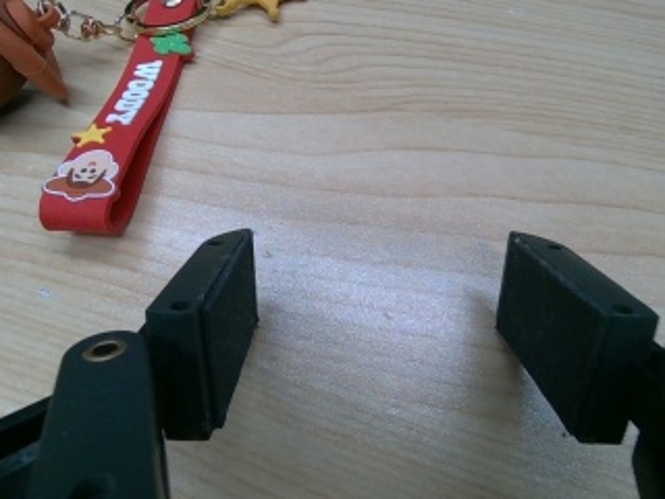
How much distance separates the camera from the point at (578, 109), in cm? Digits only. 14.0
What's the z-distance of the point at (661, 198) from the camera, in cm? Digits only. 12.3
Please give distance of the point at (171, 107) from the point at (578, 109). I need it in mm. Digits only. 128
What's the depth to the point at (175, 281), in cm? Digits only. 7.4
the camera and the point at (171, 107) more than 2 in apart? yep
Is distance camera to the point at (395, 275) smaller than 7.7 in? yep
